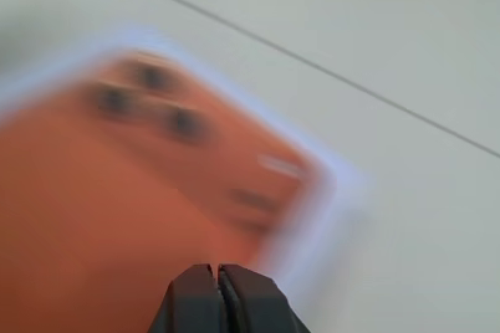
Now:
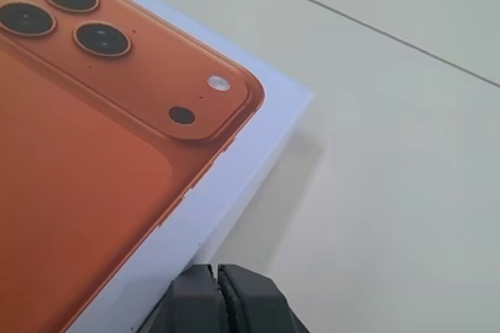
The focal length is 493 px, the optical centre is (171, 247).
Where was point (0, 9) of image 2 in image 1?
[81, 89]
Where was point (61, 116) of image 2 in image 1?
[138, 189]
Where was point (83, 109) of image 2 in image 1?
[156, 184]
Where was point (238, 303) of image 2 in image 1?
on the gripper
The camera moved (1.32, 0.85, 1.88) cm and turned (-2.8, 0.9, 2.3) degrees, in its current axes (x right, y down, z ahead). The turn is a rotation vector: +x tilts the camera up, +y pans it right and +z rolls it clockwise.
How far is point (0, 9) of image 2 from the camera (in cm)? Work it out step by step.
Match in image 1: (81, 89)
Lens distortion: small
Corrected for the turn = (81, 89) rotated by (2.8, -0.9, -2.3) degrees = (64, 65)
Shift in x = 64 - 0 = 64 px
Pixels from centre = 64 - 171 = -107 px
Depth = (focal length · move right - pixels from centre · move ahead) / shift = (493 · 1.32 - (-107) · 1.88) / 64 = (650.76 - (-201.16)) / 64 = 851.92 / 64 = 13.3 cm
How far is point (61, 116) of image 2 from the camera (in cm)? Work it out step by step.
Match in image 1: (138, 189)
Lens distortion: small
Corrected for the turn = (138, 189) rotated by (2.8, -0.9, -2.3) degrees = (127, 166)
Shift in x = 127 - 61 = 66 px
Pixels from centre = 127 - 171 = -44 px
Depth = (focal length · move right - pixels from centre · move ahead) / shift = (493 · 1.32 - (-44) · 1.88) / 66 = (650.76 - (-82.72)) / 66 = 733.48 / 66 = 11.1 cm
